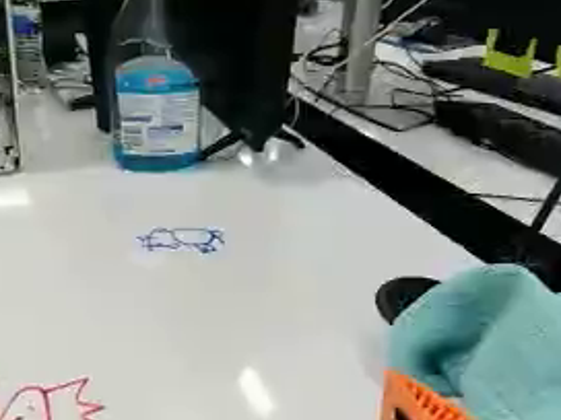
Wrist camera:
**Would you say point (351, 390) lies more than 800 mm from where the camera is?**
No

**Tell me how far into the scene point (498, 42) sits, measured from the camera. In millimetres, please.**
748 mm

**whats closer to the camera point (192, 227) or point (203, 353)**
Point (203, 353)

